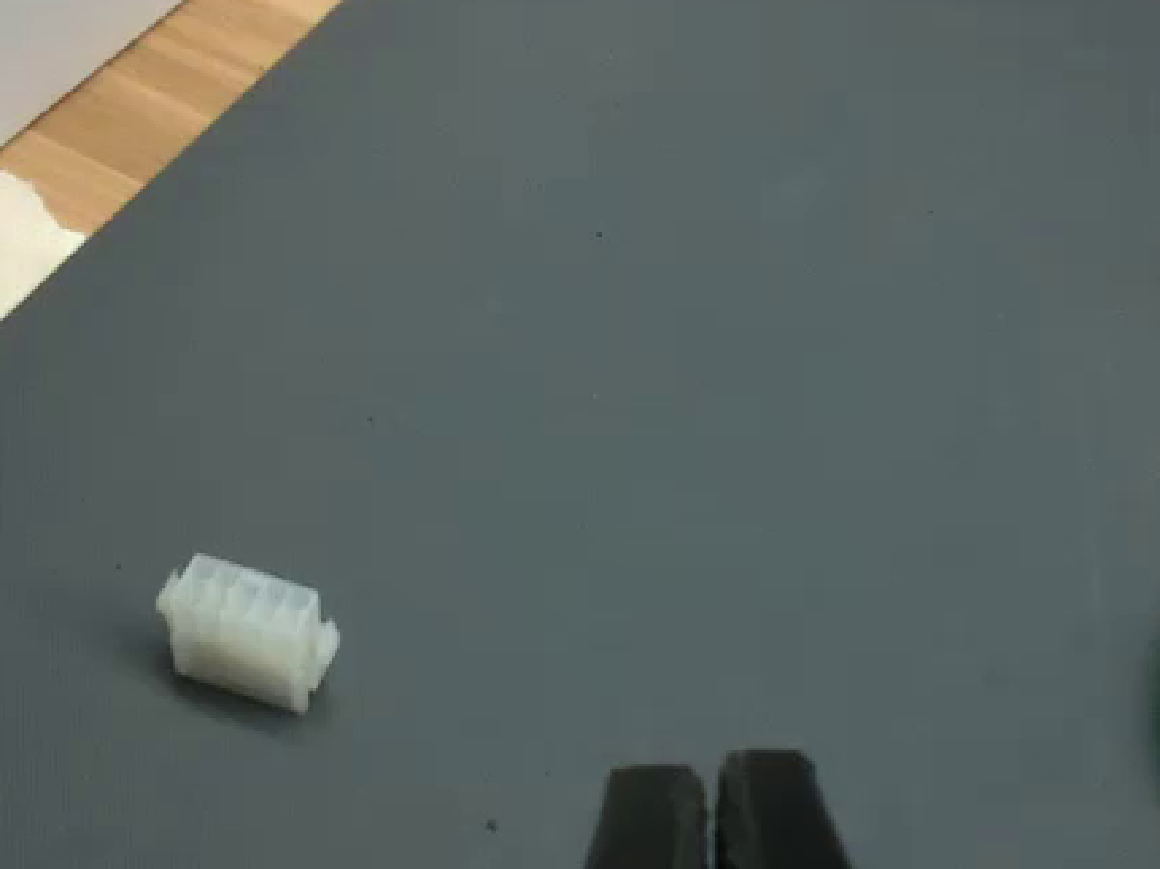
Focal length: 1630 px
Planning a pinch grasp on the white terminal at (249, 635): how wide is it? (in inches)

1.2 in

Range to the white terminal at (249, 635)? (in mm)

275 mm

